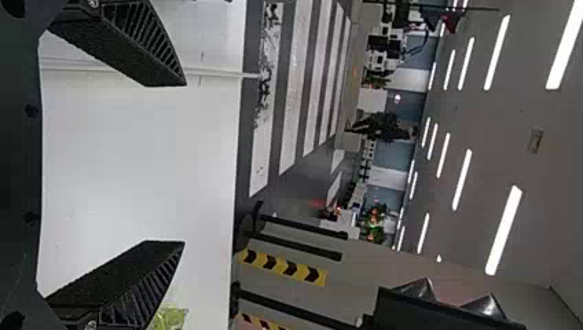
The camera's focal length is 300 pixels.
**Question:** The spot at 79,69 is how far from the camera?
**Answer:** 0.9ft

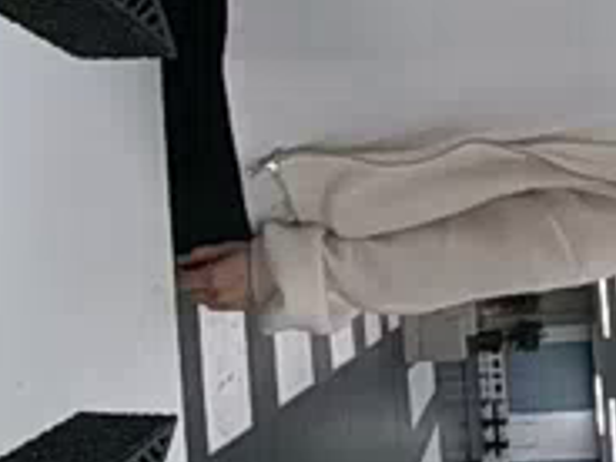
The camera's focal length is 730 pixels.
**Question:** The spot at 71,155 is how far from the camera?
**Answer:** 1.8ft

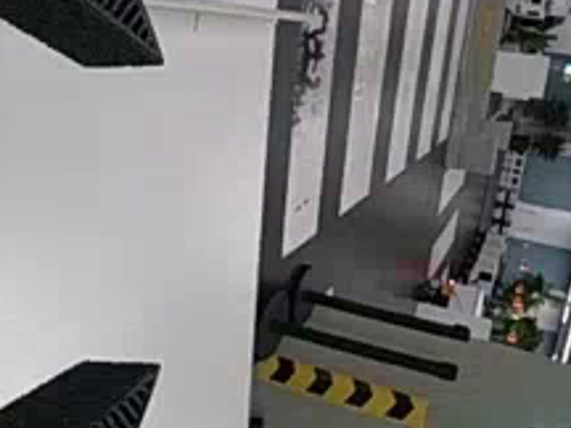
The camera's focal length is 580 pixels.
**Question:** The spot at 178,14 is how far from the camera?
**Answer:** 1.5ft

